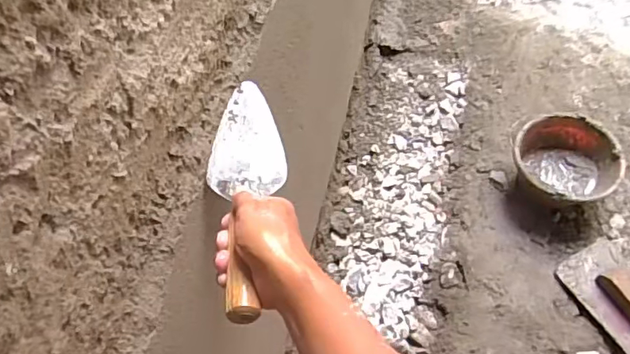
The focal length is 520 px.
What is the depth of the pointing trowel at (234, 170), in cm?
57.6
